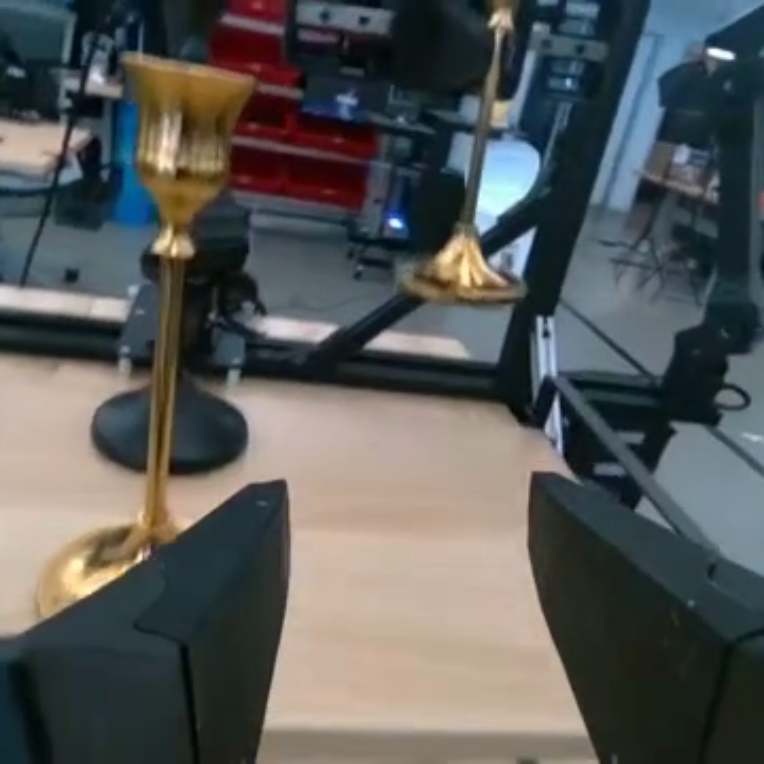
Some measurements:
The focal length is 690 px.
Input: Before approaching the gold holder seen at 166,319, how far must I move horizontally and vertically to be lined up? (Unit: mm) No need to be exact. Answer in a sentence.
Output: In the wrist camera view, aligning the jaws with the gold holder seen at 166,319 takes a move of 63 millimetres left and 7 millimetres up.
